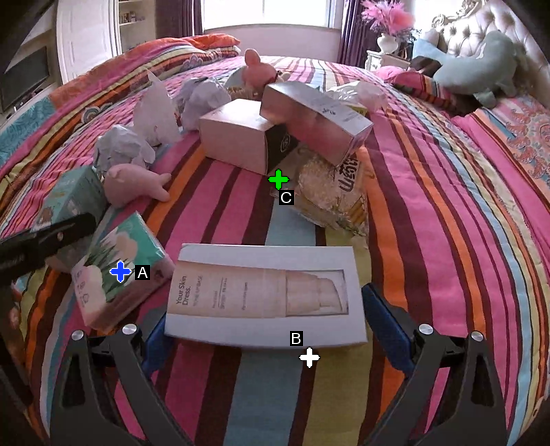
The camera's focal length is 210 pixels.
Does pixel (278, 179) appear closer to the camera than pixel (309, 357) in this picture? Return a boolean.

False

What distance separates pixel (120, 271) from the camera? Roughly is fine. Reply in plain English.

It's about 9cm away.

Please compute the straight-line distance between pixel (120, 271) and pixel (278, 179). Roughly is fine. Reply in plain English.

Around 13cm.

